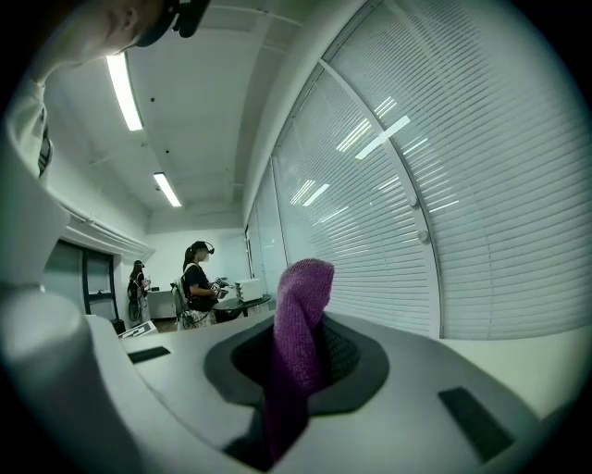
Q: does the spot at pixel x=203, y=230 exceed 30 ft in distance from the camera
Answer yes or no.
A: no
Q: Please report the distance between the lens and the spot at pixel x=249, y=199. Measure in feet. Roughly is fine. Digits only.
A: 10
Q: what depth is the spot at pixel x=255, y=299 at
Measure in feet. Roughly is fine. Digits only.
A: 6
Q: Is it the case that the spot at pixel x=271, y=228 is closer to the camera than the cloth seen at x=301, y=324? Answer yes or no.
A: no
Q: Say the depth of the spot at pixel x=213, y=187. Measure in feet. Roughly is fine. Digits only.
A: 11
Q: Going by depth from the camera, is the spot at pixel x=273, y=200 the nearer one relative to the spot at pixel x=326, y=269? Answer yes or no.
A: no
